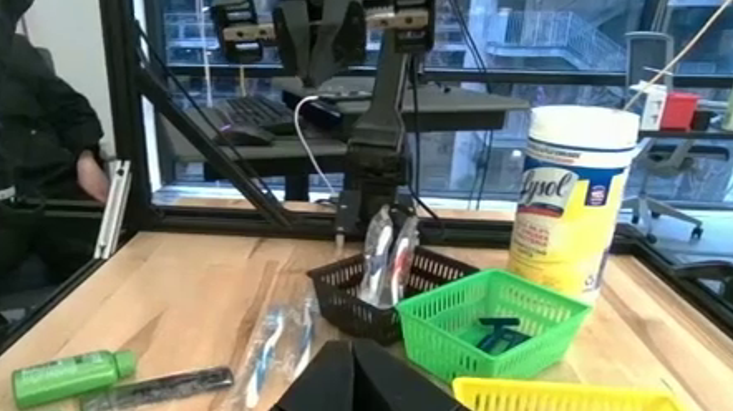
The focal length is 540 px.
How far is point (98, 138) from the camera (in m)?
1.782
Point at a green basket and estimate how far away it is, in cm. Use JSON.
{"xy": [436, 330], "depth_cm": 46.8}
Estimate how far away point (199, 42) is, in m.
3.355
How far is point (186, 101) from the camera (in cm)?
80.6
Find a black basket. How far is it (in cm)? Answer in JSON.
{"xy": [367, 322], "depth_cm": 52.8}
